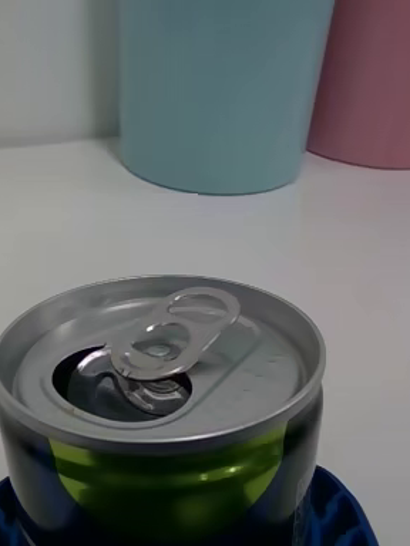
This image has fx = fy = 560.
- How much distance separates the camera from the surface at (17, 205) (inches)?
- around 14.9 in
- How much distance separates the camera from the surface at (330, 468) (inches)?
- around 7.9 in
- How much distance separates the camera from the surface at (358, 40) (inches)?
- around 17.3 in
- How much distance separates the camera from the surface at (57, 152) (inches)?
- around 18.3 in
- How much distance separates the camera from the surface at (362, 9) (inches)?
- around 16.9 in
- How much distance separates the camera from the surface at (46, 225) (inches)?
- around 14.0 in
